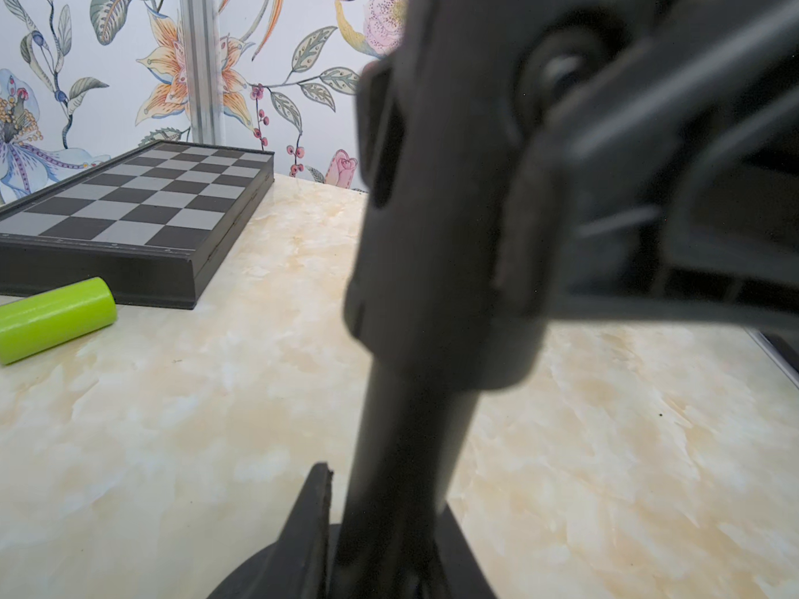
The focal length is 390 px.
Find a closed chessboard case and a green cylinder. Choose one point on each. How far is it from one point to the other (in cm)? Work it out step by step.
Closed chessboard case: pixel (137, 211), depth ≈ 31.7 cm
Green cylinder: pixel (49, 319), depth ≈ 21.9 cm
Difference across the image ≈ 7.1 cm
Depth difference = 31.7 − 21.9 = 9.8 cm
Straight-line distance = √(difference across the image² + depth difference²) = √(7.1² + 9.8²) = 12.1 cm
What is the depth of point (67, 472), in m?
0.169
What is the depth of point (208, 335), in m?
0.257
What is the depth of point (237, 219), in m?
0.373
